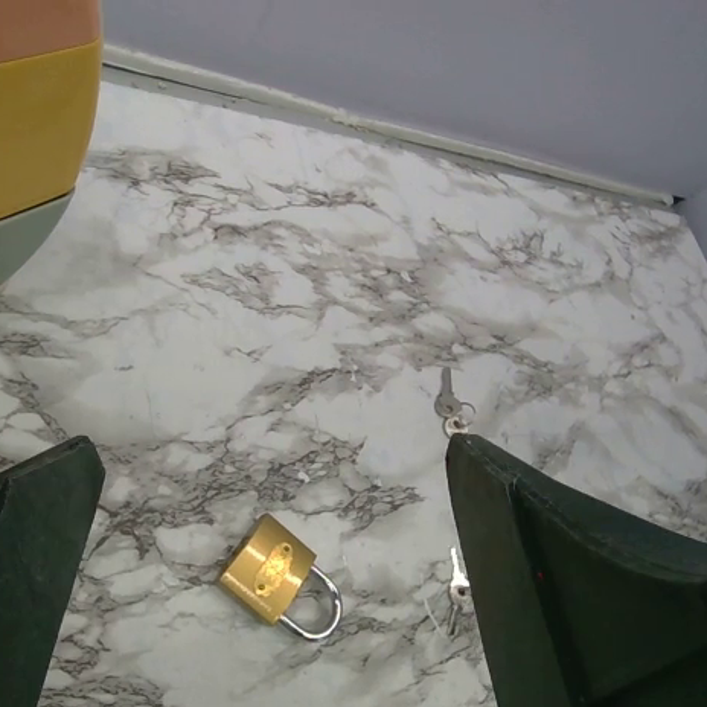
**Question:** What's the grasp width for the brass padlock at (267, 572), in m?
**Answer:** ~0.045 m.

